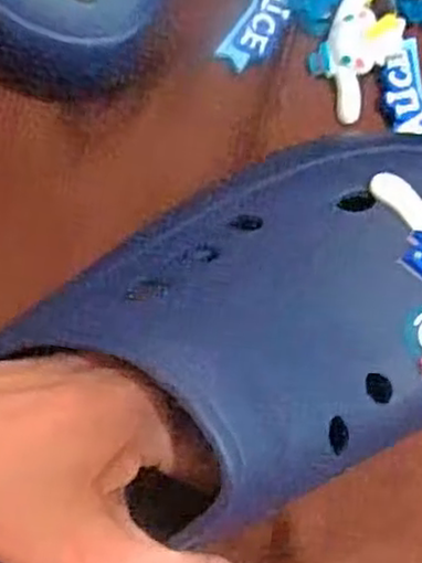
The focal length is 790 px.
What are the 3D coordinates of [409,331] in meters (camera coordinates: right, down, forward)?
(0.067, 0.017, 0.260)

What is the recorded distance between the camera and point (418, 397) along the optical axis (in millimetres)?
259

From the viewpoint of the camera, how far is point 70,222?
1.139 feet

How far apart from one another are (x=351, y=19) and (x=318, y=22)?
15 mm

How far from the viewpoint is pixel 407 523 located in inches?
12.40

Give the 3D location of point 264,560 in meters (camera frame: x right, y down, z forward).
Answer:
(0.021, 0.112, 0.307)

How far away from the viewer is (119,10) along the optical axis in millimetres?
309

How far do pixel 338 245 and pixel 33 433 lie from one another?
0.12 meters

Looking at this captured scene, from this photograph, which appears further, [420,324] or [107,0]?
[107,0]

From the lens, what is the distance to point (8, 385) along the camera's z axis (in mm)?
238

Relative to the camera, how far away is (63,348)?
0.25m

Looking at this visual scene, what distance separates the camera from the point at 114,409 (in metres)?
0.23

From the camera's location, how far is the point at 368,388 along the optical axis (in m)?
0.25

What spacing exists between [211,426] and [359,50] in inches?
7.75

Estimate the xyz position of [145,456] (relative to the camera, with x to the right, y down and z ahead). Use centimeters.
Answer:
(-2.0, 5.4, 23.8)

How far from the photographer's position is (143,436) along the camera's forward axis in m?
0.24

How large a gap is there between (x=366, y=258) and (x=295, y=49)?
12.4cm

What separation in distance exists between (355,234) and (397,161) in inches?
1.46

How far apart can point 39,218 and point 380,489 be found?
0.607ft
